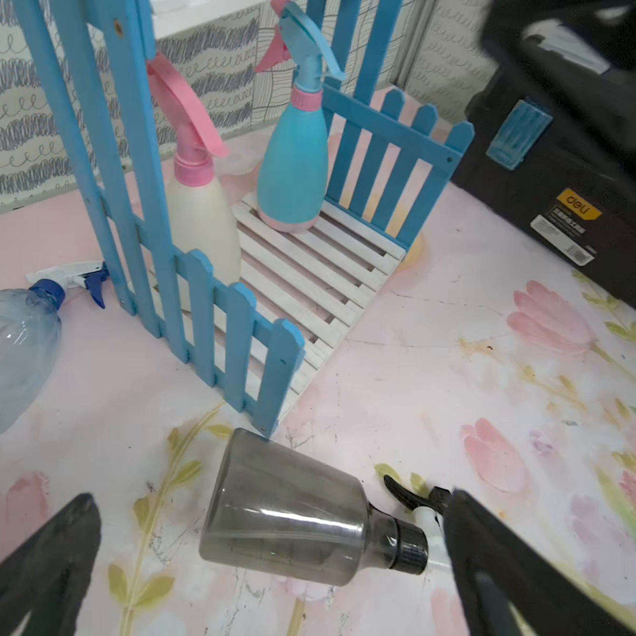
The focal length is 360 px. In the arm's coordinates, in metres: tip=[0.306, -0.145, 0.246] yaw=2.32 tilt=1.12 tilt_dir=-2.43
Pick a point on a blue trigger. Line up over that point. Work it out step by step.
Blue trigger: pixel (93, 279)
Spot straight below the gripper: (254, 562)
Gap right in the picture ≈ -0.177 m
Gap up in the picture ≈ 0.237 m
Picture right, in the arm's axes = (cos(yaw), sin(yaw)) = (cos(2.32), sin(2.32)) = (-0.681, 0.732)
Picture up, in the arm's axes = (-sin(yaw), cos(yaw)) = (-0.732, -0.681)
Move = gap right · picture right + gap up · picture up = -0.177 · (-0.681, 0.732) + 0.237 · (-0.732, -0.681) = (-0.053, -0.291) m
Target = tip + move = (0.306, -0.145) + (-0.053, -0.291) = (0.253, -0.436) m
Length of the move = √((-0.053)² + (-0.291)²) = 0.296 m
Lined up already (within 0.02 m)? 0.296 ≥ 0.02, so no
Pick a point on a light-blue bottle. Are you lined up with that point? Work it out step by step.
Light-blue bottle: pixel (294, 166)
Spot straight below the gripper: (254, 562)
Gap right in the picture ≈ 0.033 m
Gap up in the picture ≈ 0.330 m
Picture right, in the arm's axes = (cos(yaw), sin(yaw)) = (cos(2.32), sin(2.32)) = (-0.681, 0.732)
Picture up, in the arm's axes = (-sin(yaw), cos(yaw)) = (-0.732, -0.681)
Move = gap right · picture right + gap up · picture up = 0.033 · (-0.681, 0.732) + 0.330 · (-0.732, -0.681) = (-0.264, -0.201) m
Target = tip + move = (0.306, -0.145) + (-0.264, -0.201) = (0.042, -0.346) m
Length of the move = √((-0.264)² + (-0.201)²) = 0.332 m
Lined up (within 0.02 m)? 0.332 ≥ 0.02, so no
